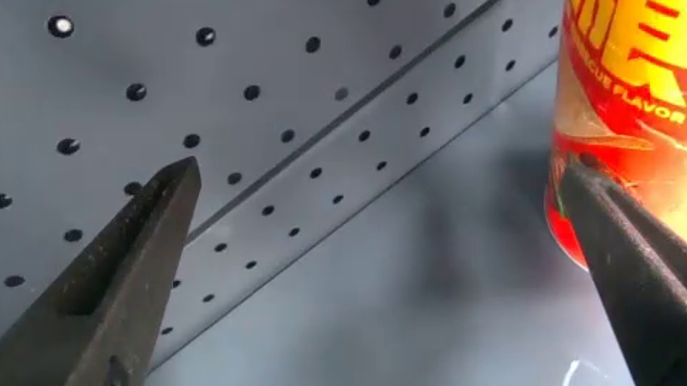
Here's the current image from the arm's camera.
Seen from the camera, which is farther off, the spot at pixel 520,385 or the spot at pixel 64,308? the spot at pixel 520,385
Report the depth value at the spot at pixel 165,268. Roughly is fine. 100 millimetres
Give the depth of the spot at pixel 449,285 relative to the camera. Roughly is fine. 189 millimetres
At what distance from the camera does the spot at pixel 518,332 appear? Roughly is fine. 172 millimetres
